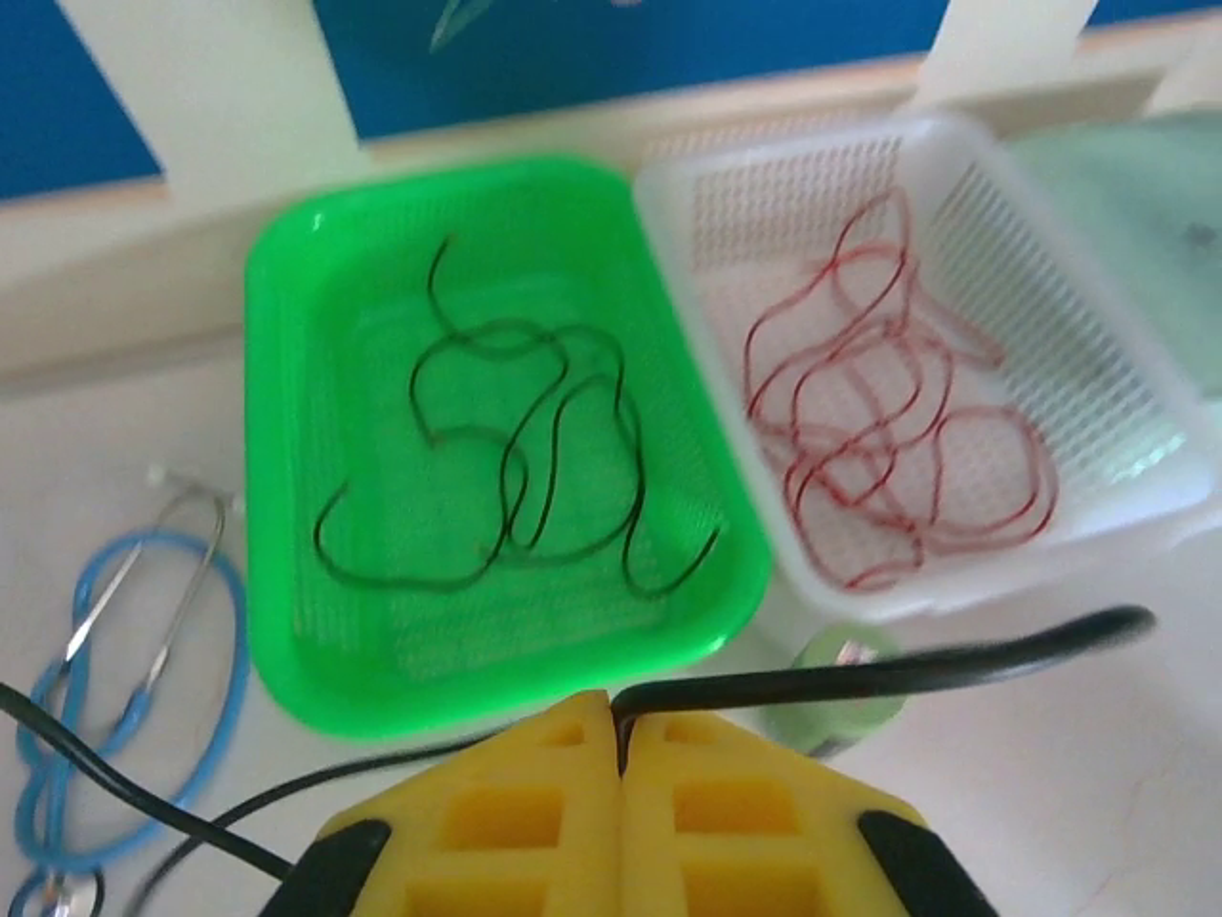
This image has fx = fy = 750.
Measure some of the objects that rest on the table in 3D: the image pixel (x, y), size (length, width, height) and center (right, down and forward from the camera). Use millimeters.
- green plastic basket: [653, 558]; [363, 255, 98]; [-79, -18, 477] mm

